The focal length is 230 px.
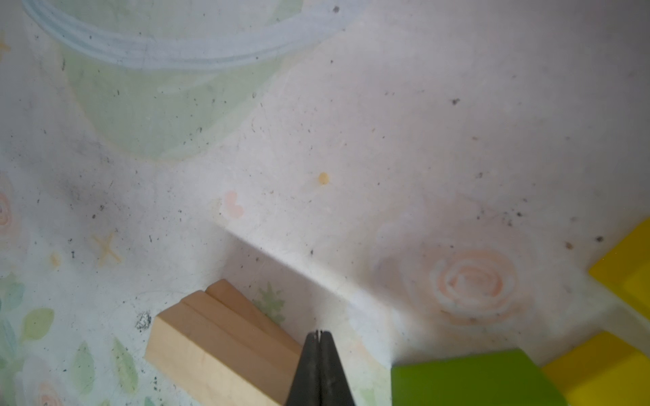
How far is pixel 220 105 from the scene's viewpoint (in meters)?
0.137

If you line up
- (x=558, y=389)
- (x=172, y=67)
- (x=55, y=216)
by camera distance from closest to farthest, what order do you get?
(x=558, y=389), (x=172, y=67), (x=55, y=216)

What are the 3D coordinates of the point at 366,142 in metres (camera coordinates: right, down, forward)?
(0.024, -0.034, 0.116)

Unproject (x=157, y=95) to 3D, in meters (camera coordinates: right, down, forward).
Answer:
(-0.106, -0.074, 0.149)

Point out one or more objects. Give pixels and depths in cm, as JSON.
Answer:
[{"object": "green bar", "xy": [467, 377], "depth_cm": 9.9}, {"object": "tan bars", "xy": [217, 337], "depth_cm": 10.9}]

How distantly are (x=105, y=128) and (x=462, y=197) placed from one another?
235mm

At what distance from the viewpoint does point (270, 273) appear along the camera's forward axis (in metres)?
0.137

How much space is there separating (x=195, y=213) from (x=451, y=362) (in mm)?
165

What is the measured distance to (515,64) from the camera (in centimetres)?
9.7

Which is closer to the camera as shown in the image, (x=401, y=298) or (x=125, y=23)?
(x=401, y=298)

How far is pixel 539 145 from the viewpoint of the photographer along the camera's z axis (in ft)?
0.317

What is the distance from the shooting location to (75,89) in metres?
0.169

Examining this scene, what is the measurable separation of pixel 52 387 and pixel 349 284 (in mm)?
304

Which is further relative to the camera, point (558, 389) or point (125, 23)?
point (125, 23)

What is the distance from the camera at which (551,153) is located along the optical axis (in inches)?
3.77

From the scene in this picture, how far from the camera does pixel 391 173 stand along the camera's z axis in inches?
4.48

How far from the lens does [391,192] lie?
0.375 feet

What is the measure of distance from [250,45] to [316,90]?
0.047 meters
